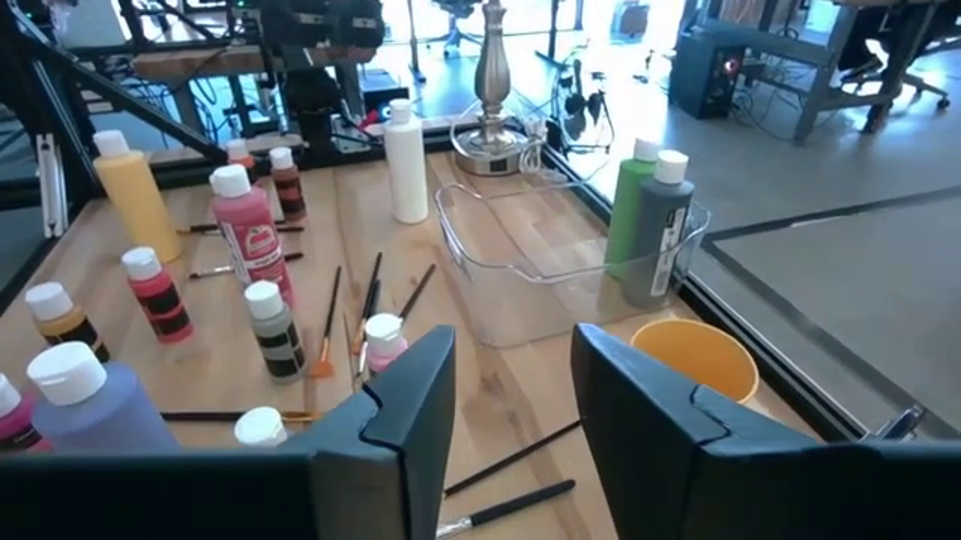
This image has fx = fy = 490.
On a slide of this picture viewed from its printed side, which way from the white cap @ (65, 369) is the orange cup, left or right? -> Right.
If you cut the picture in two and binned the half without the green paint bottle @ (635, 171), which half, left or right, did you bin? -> Left.
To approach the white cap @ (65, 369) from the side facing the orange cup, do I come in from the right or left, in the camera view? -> Right.
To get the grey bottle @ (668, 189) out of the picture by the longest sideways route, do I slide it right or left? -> Left.
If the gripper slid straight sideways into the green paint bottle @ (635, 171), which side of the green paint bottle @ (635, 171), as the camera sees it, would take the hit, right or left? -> Left.
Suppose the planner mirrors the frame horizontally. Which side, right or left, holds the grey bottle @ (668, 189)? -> Left.
